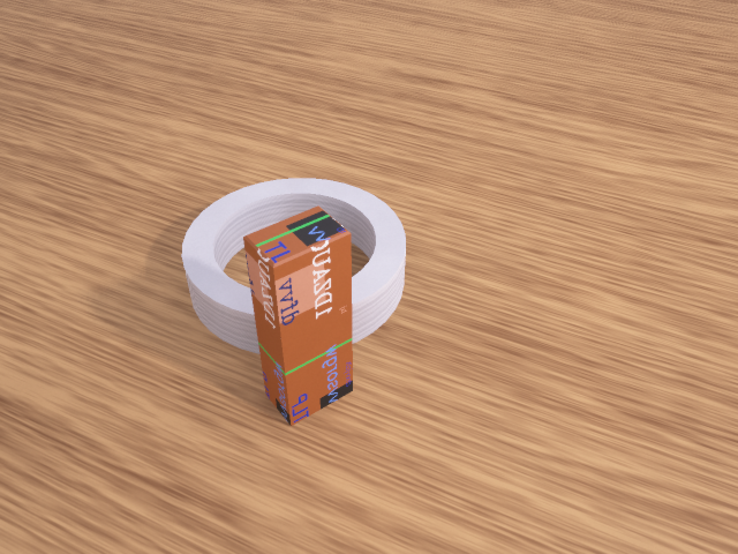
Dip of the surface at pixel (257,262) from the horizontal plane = 90 degrees
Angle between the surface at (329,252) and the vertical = 0 degrees
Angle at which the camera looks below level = 41 degrees
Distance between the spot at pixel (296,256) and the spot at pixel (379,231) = 0.11 m
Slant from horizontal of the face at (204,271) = 0 degrees
